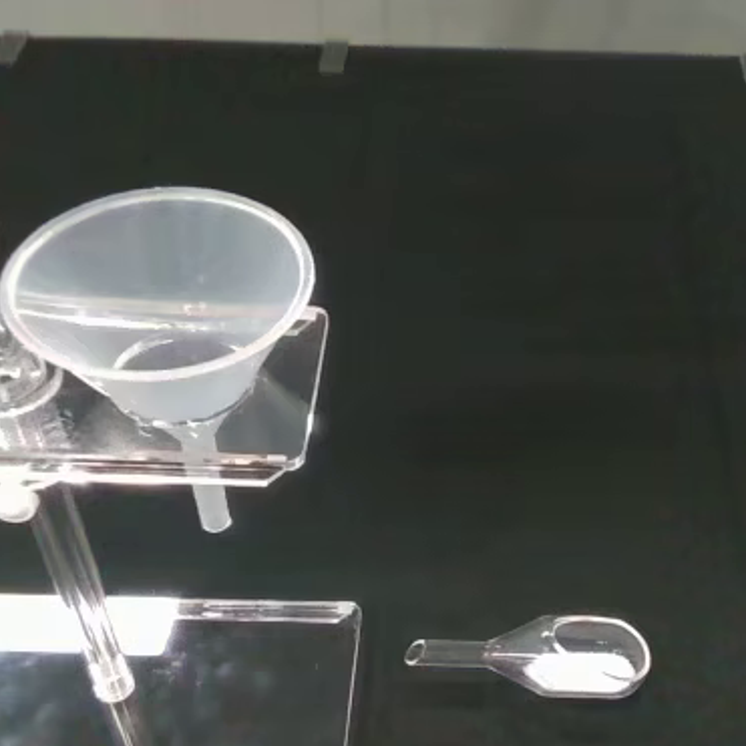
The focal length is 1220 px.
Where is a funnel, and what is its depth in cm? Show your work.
Position in the image: (159, 292)
Edges: (111, 398), (288, 222)
Size in the image = sqrt((288 - 111)**2 + (398 - 222)**2) = 250 px
True size ~ 7.7 cm
Depth = focal length * true size / size in the image = 1220 * 7.7 / 250 = 37.6 cm
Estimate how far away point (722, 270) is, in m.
0.753
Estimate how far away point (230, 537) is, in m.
0.588
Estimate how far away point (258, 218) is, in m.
0.388
